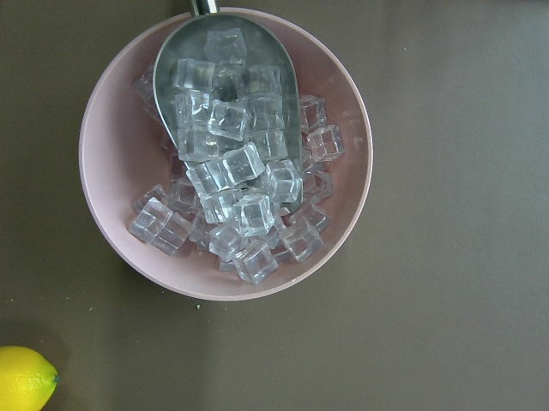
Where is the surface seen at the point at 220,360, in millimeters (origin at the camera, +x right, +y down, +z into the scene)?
(-51, 145, 367)

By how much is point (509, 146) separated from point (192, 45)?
0.298m

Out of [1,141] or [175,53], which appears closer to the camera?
[175,53]

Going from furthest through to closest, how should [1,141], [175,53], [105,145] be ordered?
[1,141] → [105,145] → [175,53]

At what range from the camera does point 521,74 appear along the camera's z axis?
37.1 cm

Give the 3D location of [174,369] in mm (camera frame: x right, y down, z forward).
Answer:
(-93, 153, 366)

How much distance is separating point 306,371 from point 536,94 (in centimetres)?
33.7

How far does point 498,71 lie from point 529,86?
0.107 feet

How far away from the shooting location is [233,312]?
36.7cm

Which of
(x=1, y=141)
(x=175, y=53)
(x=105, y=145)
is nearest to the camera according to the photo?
(x=175, y=53)

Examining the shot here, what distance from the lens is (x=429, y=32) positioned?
1.215 feet

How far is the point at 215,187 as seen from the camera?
0.280 meters

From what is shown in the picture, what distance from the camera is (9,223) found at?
36.6 cm

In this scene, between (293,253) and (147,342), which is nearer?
(293,253)

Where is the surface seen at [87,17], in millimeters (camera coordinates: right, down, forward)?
(-175, -174, 367)

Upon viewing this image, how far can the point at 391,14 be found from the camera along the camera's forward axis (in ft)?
1.214

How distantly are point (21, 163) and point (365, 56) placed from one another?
33.5cm

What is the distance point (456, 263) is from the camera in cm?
37.0

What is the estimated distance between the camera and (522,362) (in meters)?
0.371

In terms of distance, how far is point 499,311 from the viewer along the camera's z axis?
14.59 inches

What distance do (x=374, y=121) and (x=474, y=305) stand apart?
7.72 inches

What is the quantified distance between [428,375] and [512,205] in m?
0.177
